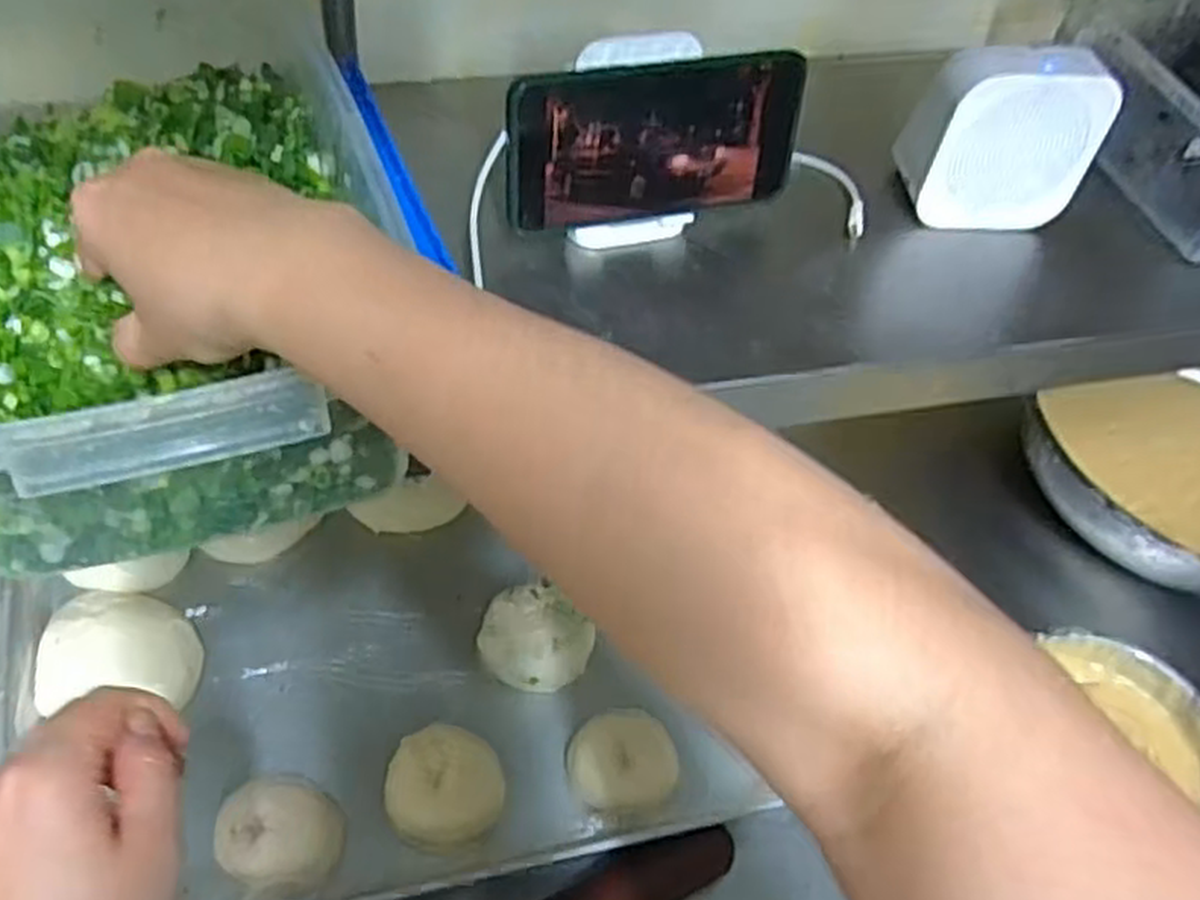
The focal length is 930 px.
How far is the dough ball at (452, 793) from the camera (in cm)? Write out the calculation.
Edges: (441, 723), (441, 848)
Real span across the view ≈ 8.2 cm
Apparent span = 848 - 723 = 125 px
Distance = focal length * real span / apparent span = 930 * 8.2 / 125 = 61.0 cm
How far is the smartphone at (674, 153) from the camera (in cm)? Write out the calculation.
Edges: (506, 153), (799, 123)
Real span across the view ≈ 15.5 cm
Apparent span = sqrt((799 - 506)^2 + (153 - 123)^2) = 295 px
Distance = focal length * real span / apparent span = 930 * 15.5 / 295 = 48.9 cm
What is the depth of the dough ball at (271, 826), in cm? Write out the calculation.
Edges: (213, 833), (344, 833)
Real span across the view ≈ 8.3 cm
Apparent span = 344 - 213 = 131 px
Distance = focal length * real span / apparent span = 930 * 8.3 / 131 = 58.9 cm
